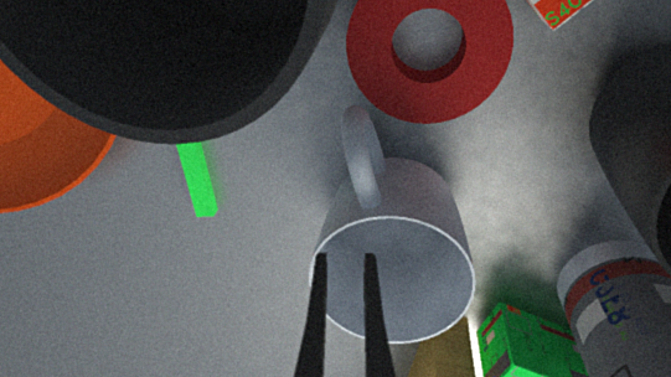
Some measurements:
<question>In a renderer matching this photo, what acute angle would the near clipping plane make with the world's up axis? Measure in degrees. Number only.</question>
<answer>58</answer>
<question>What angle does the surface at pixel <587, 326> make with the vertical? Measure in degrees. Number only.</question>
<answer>0</answer>
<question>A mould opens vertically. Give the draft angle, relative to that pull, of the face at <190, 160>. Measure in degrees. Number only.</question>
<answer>90</answer>
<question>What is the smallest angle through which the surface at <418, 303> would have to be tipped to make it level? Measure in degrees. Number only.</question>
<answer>87</answer>
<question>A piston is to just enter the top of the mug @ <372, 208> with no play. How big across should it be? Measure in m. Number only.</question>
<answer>0.073</answer>
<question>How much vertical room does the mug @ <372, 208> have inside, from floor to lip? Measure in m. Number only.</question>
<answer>0.056</answer>
